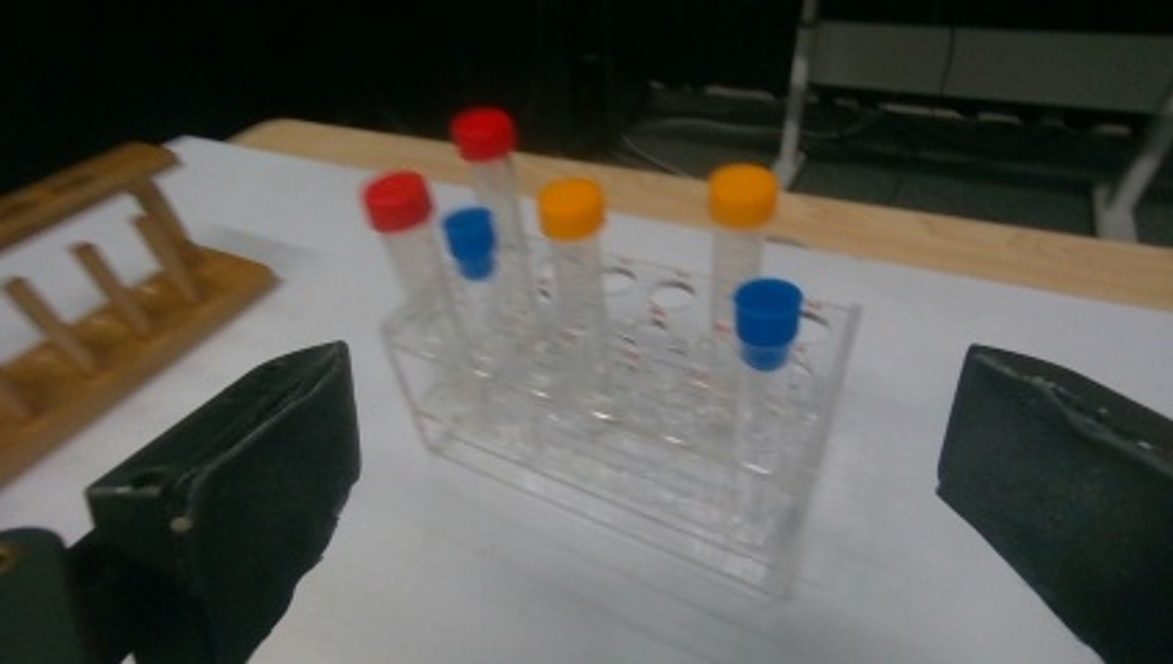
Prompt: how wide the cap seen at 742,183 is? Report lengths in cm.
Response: That'd be about 1.9 centimetres.

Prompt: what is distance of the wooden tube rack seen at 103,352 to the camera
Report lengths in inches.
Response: 12.2 inches.

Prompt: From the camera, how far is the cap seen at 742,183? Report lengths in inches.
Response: Somewhere near 7.0 inches.

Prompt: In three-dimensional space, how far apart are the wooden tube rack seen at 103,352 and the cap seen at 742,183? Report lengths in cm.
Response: 32.9 centimetres or so.

